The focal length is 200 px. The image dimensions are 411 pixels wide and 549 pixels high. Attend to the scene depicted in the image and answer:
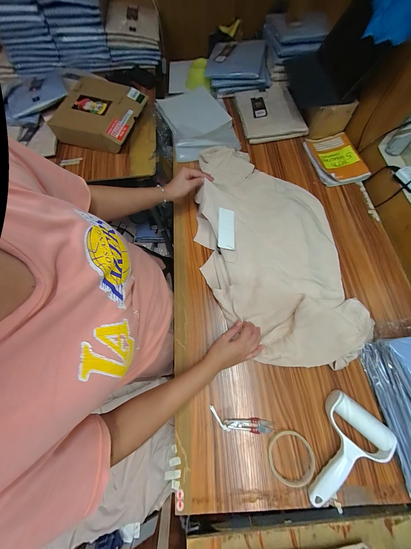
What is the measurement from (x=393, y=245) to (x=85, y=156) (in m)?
1.08

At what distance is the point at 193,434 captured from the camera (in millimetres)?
411

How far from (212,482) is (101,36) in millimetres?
1498

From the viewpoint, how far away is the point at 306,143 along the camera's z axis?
0.70m

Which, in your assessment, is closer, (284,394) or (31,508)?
(31,508)

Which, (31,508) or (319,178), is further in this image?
(319,178)

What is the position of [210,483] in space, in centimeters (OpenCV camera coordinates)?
(1.0, 40.3, 38.2)

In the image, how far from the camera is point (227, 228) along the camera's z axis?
551 mm

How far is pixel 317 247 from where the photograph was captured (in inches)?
20.99

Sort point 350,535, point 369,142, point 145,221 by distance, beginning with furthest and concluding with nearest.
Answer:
point 145,221, point 369,142, point 350,535

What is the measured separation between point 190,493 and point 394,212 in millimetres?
854

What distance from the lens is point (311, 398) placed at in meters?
0.42

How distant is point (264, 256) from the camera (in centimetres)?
52.2

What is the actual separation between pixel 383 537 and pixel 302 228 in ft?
1.98

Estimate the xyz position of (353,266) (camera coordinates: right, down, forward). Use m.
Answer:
(0.416, -0.021, 0.557)

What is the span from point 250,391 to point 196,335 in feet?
0.56

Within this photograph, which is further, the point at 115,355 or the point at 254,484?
the point at 254,484

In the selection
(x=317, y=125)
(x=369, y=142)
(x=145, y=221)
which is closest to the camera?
(x=369, y=142)

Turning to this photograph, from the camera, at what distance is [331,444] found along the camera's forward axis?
1.262 ft

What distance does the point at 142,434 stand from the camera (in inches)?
13.12

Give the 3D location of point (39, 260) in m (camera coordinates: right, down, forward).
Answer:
(-0.153, -0.013, 0.183)

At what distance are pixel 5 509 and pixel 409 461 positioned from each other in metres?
0.57

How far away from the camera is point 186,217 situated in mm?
608
